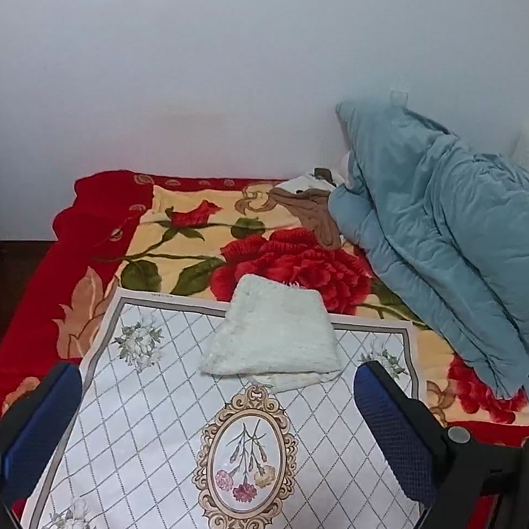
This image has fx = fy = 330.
To bring the light blue cloth at (454, 226) to the horizontal middle of the image, push it to the left.
The light blue cloth at (454, 226), when compared with the fuzzy white knit garment at (275, 334) in the photo, sits on the right.
Along the image's vertical axis, the light blue cloth at (454, 226) is displaced from the fuzzy white knit garment at (275, 334) in this direction: up.
